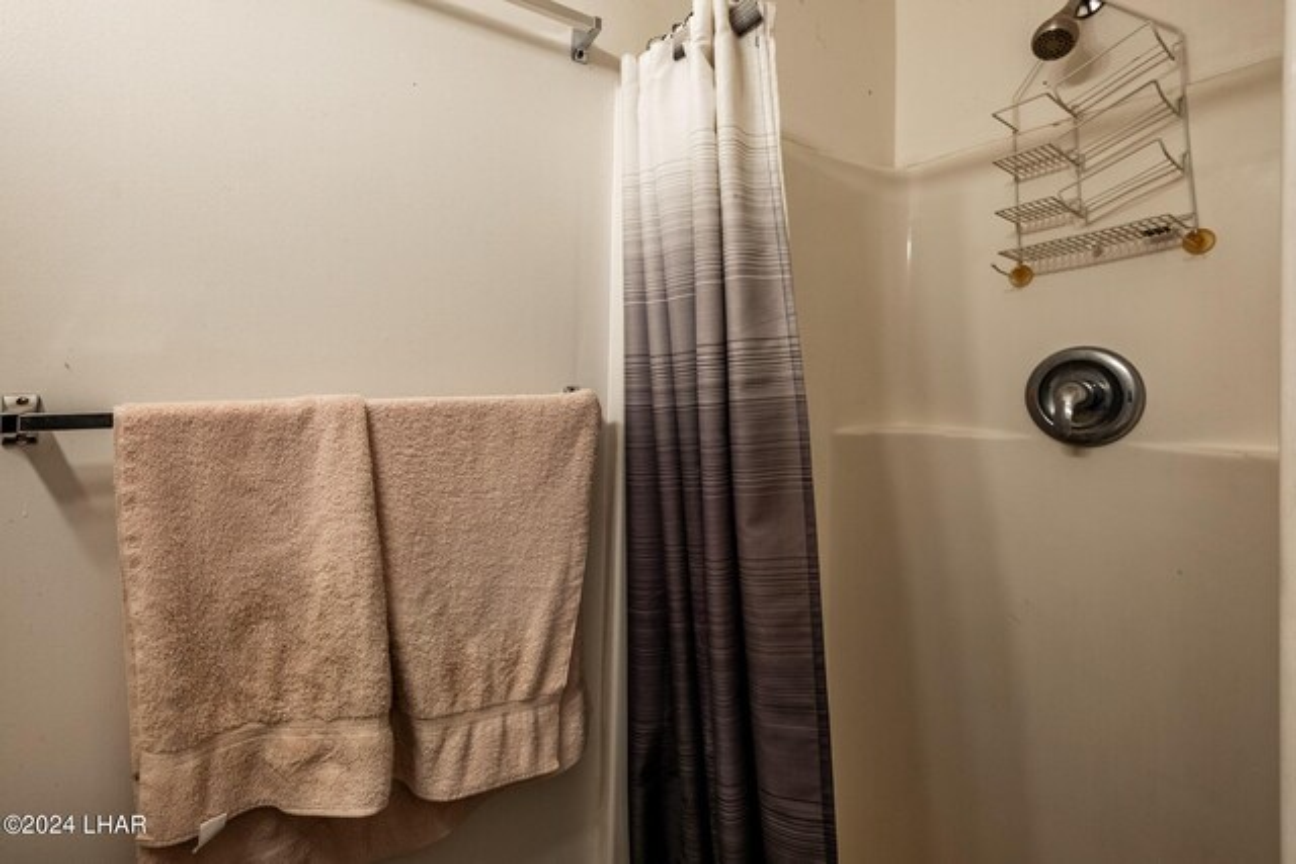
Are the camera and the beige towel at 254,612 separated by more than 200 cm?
No.
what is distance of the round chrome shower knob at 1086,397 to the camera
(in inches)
40.5 in.
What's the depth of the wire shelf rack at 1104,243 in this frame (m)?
1.040 m.
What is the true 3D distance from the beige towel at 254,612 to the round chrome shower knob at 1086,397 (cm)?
114.8 cm.
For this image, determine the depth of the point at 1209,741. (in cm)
93.1 cm.
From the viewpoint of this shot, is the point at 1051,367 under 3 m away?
Yes.
